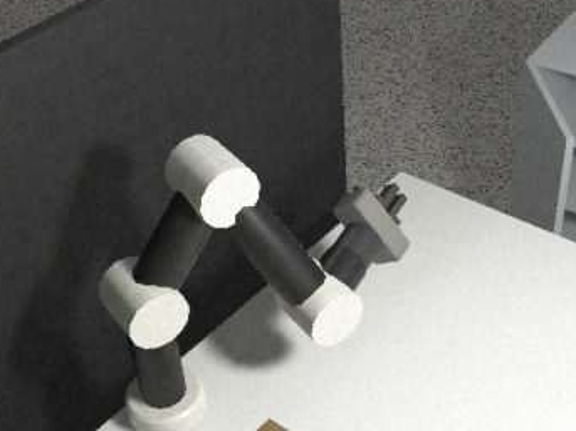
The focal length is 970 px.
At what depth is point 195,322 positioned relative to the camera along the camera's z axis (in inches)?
60.41

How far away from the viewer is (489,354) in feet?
4.21

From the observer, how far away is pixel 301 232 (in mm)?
1683

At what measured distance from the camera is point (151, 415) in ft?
3.93

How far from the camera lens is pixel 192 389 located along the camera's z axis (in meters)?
1.22

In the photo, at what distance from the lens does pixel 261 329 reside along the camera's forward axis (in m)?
1.35

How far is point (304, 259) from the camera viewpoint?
1.14 m

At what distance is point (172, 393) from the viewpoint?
1193mm
